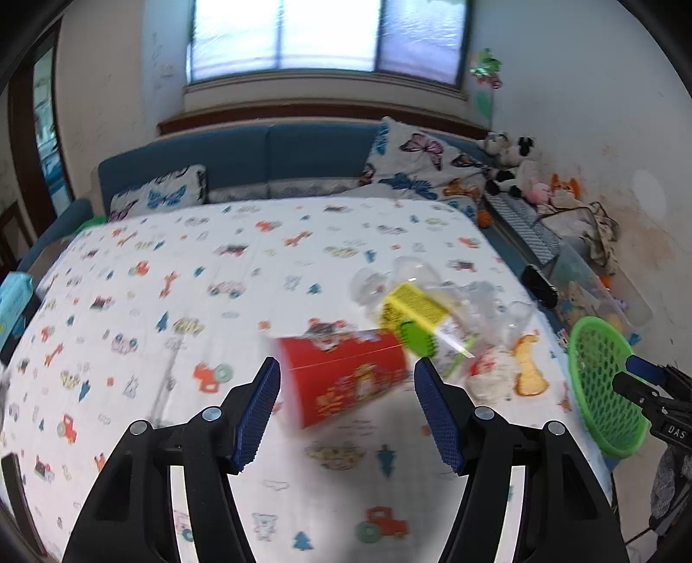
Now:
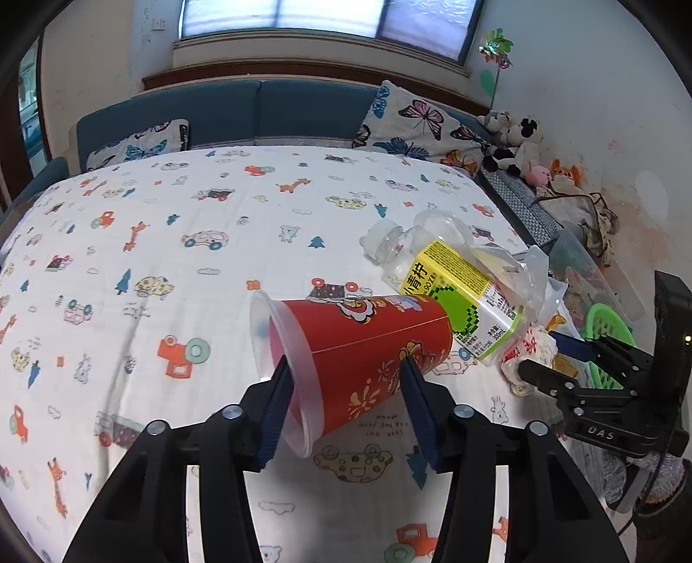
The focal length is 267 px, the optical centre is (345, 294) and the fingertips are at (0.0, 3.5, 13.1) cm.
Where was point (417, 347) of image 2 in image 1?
[372, 367]
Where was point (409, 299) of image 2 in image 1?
[371, 333]
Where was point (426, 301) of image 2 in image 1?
[386, 333]
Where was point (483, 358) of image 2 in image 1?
[449, 376]
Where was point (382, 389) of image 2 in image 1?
[343, 396]
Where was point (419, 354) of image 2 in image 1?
[375, 371]
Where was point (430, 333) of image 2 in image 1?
[383, 357]
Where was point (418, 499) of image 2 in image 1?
[385, 487]
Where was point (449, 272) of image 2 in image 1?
[412, 308]
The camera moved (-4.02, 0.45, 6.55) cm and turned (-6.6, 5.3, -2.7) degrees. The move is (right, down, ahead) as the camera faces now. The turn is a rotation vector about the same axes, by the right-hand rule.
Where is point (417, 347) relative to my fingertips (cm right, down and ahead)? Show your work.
Same point in image 1: (372, 367)
Lens distortion: small
Without the rotation = (372, 367) rotated by (6.6, -5.3, 2.7) degrees = (344, 335)
Parallax in x = 344 - 417 = -73 px
Pixels from centre = 344 - 345 = -1 px
Depth = (focal length × move right - pixels from centre × move ahead) / parallax = (267 × (-4.02) - (-1) × 6.55) / (-73) = (-1073.34 - (-6.55)) / (-73) = -1066.79 / (-73) = 14.6 cm
Right of the camera ≈ 4.1 cm
Down from the camera ≈ 3.0 cm
From the fingertips = (right, down, depth) - fingertips = (4.1, 3.0, 14.6) - (0.0, 3.5, 13.1) = (4.1, -0.5, 1.5) cm
Would the fingertips close on that exact spot? maybe
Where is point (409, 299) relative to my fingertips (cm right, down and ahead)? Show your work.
Same point in image 1: (371, 333)
Lens distortion: small
Without the rotation = (371, 333) rotated by (6.6, -5.3, 2.7) degrees = (345, 302)
Parallax in x = 345 - 409 = -64 px
Pixels from centre = 345 - 345 = 0 px
Depth = (focal length × move right - pixels from centre × move ahead) / parallax = (267 × (-4.02) - 0 × 6.55) / (-64) = (-1073.34 - 0) / (-64) = -1073.34 / (-64) = 16.8 cm
Right of the camera = (x - centre x) × depth / focal length = (409 - 345) × 16.8 / 267 = 4.0 cm
Down from the camera = (y - centre y) × depth / focal length = (299 - 294) × 16.8 / 267 = 0.3 cm
From the fingertips = (right, down, depth) - fingertips = (4.0, 0.3, 16.8) - (0.0, 3.5, 13.1) = (4.0, -3.2, 3.7) cm
Would the fingertips close on that exact spot? no
